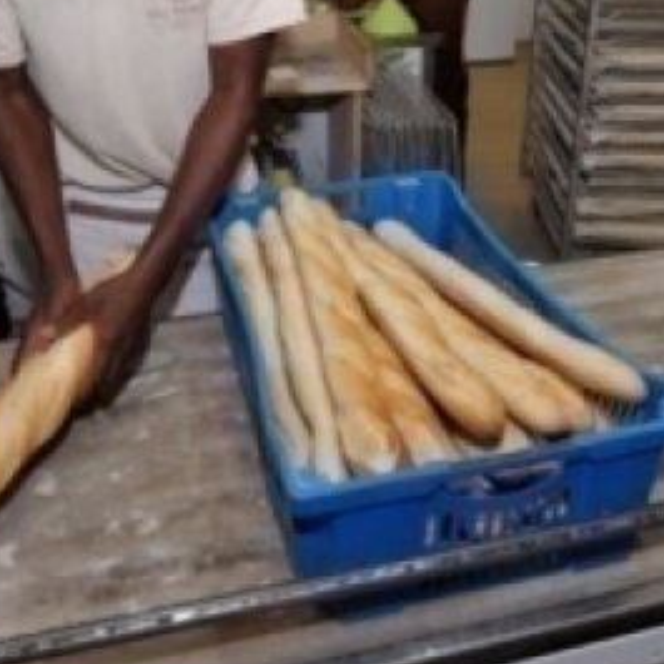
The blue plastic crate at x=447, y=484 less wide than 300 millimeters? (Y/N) N
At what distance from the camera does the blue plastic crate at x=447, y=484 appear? Approximately 40.6 inches.
